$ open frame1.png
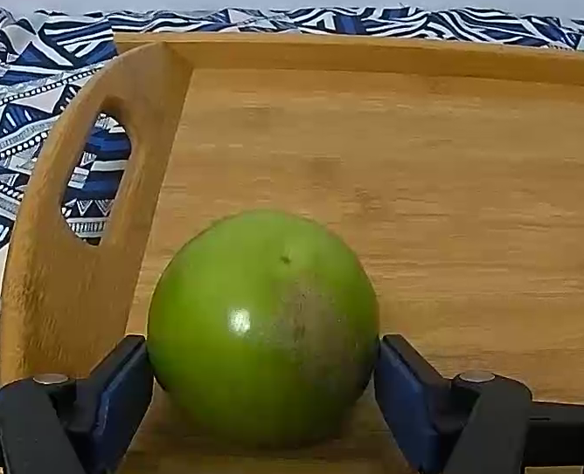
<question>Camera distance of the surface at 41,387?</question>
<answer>10.1 centimetres</answer>
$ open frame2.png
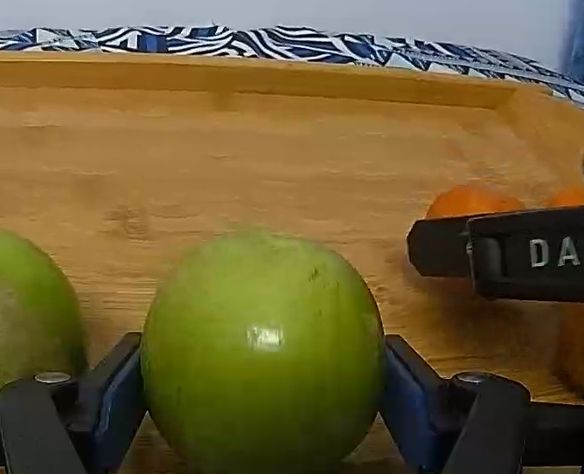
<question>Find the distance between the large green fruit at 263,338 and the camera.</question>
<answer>11.7 centimetres</answer>
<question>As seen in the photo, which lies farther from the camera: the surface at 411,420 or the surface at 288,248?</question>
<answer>the surface at 288,248</answer>
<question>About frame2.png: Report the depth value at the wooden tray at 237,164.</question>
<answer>28.4 centimetres</answer>
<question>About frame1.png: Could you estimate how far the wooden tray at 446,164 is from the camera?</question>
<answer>27.1 centimetres</answer>
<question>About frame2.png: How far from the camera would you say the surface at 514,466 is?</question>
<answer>7.7 centimetres</answer>
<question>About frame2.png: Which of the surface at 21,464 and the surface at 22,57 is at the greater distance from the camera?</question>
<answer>the surface at 22,57</answer>
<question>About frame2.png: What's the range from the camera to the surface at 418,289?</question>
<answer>23.6 centimetres</answer>
